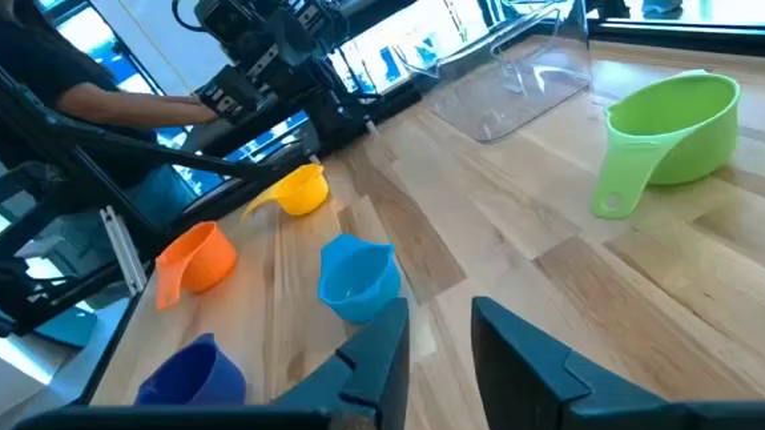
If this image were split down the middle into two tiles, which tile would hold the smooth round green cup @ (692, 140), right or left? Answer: right
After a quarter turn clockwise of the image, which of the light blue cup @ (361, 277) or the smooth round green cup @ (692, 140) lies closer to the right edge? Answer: the smooth round green cup
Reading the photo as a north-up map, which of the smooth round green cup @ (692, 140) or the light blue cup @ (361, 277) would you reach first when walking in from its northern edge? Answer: the smooth round green cup
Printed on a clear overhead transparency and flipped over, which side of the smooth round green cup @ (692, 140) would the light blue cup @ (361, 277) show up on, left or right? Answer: right
